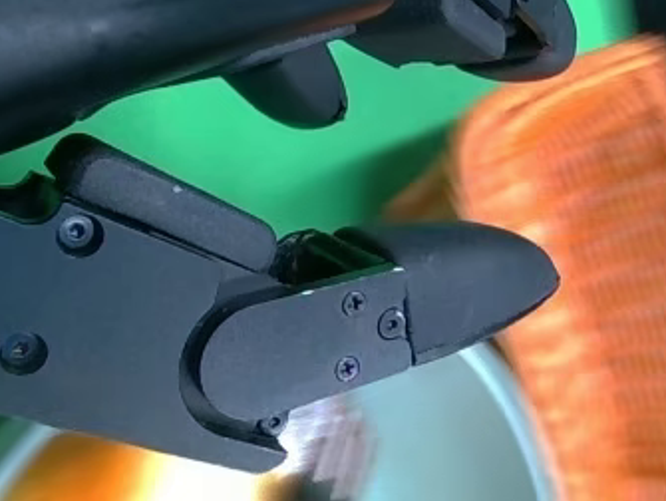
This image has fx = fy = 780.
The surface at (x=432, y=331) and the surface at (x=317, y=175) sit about 8.7 in from each other.
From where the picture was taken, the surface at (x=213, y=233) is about 4.1 in away.
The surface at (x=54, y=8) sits 2.6 in from the camera.
